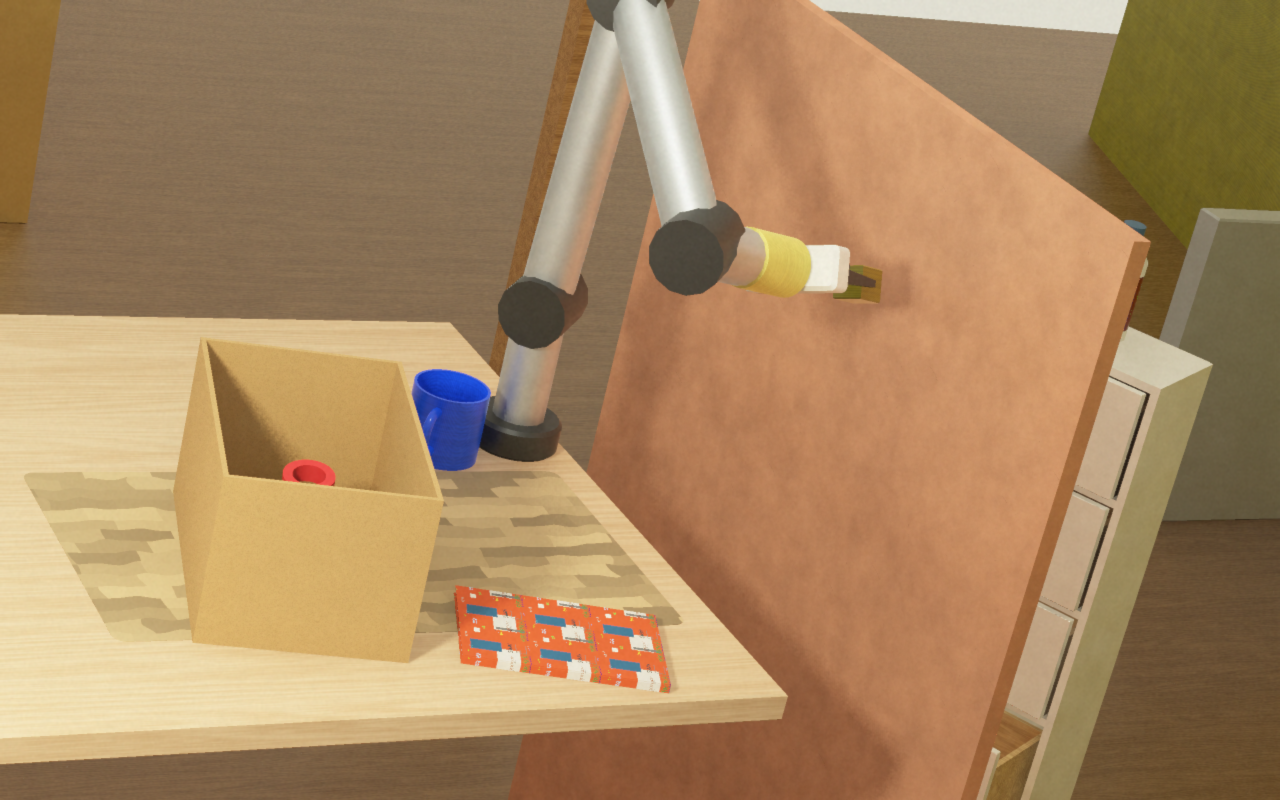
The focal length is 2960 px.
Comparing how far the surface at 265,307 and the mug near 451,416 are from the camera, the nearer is the mug near 451,416.
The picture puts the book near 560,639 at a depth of 2.82 metres.
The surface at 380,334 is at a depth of 3.42 metres.
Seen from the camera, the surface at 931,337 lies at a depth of 3.05 metres.
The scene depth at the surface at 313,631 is 2.70 metres.
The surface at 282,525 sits 2.64 metres from the camera.
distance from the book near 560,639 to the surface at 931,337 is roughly 0.53 metres
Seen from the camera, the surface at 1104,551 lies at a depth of 3.87 metres.
